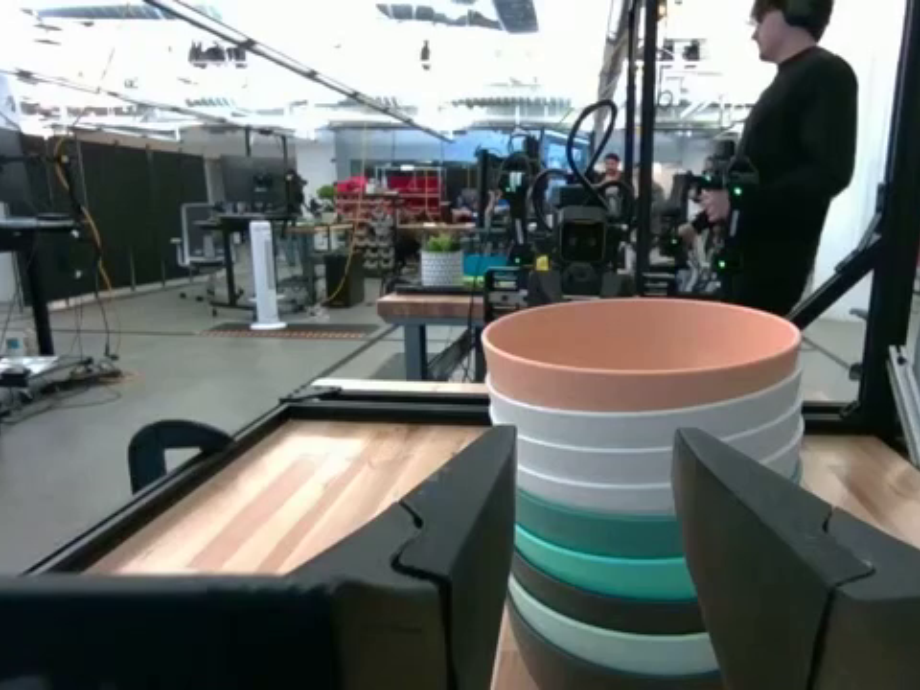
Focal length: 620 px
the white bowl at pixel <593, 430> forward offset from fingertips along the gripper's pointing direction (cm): 11.9
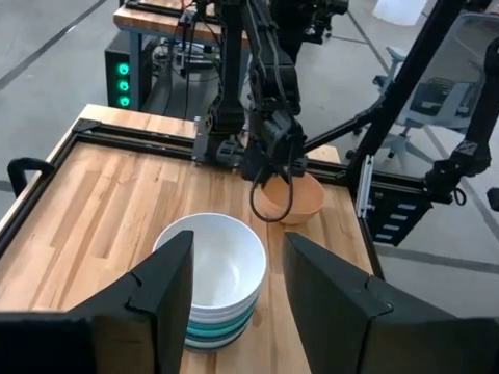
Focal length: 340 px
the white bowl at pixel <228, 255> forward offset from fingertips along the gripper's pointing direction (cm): 34.8
